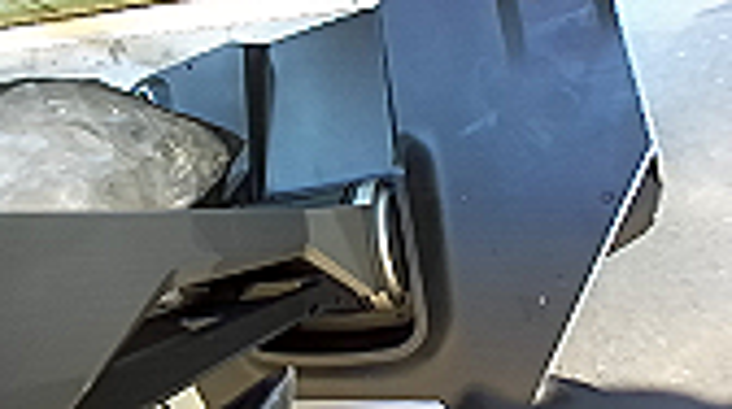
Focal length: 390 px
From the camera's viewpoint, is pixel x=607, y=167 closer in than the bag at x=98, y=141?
no
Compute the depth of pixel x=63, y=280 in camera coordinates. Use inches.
4.8 in
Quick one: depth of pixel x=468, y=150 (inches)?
15.0 in
